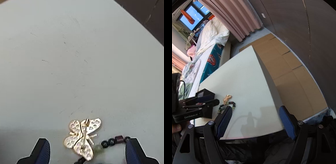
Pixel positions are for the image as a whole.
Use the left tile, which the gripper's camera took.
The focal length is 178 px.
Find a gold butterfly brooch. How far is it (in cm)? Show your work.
Position in the image: (83, 137)
Endpoints: (77, 153), (85, 118)
Apparent size = √((85 - 77)² + (153 - 118)²) = 36 px
Real size ≈ 3.5 cm
Distance from the camera = focal length × real size / apparent size = 178 × 3.5 / 36 = 17.3 cm
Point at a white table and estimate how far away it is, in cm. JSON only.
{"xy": [42, 57], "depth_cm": 19.6}
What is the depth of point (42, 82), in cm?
18.5
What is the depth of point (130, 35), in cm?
21.7
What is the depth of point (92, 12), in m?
0.226
